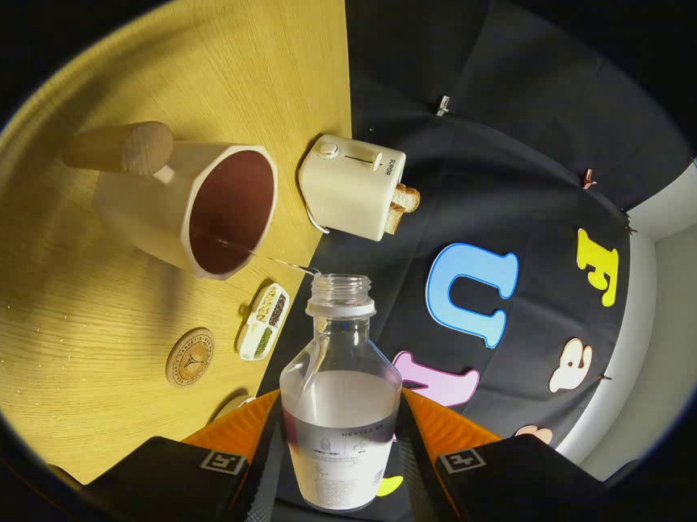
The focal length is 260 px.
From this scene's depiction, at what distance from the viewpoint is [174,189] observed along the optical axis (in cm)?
8.5

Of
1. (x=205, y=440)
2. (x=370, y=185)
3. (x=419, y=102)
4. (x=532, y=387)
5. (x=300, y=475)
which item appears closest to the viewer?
(x=205, y=440)

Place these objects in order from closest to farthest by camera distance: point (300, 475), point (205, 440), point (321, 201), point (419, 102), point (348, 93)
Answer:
point (205, 440) → point (300, 475) → point (321, 201) → point (348, 93) → point (419, 102)

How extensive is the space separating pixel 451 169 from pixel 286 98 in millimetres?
717

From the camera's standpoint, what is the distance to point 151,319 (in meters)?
0.180

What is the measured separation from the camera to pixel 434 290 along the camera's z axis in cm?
72.0

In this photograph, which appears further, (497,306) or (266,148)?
(497,306)

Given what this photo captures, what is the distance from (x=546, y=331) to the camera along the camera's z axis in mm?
685

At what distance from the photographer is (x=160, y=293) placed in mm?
189

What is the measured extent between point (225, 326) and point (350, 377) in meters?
0.269

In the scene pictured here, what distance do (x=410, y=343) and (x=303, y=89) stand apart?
71.6 cm

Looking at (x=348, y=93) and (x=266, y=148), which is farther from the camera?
(x=348, y=93)

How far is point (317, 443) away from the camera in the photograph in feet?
0.297

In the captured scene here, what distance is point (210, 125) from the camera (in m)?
0.195

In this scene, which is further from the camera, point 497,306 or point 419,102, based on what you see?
point 419,102

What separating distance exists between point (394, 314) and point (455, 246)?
0.300 metres

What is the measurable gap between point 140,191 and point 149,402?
23.5 centimetres

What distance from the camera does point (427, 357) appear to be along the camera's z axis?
2.201ft

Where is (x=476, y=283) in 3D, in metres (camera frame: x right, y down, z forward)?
(0.384, 0.071, 0.725)

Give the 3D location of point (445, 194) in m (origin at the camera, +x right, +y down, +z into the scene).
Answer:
(0.317, -0.255, 0.809)

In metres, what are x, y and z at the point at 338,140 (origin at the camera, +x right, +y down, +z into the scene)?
(-0.017, -0.241, 0.417)

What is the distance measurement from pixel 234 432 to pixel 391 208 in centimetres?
43.4

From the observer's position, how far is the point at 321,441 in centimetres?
9.0
